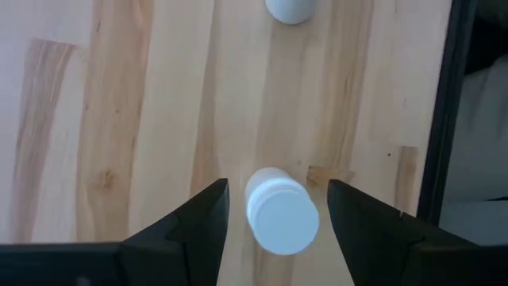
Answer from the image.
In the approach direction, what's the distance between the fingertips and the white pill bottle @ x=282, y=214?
22 millimetres.
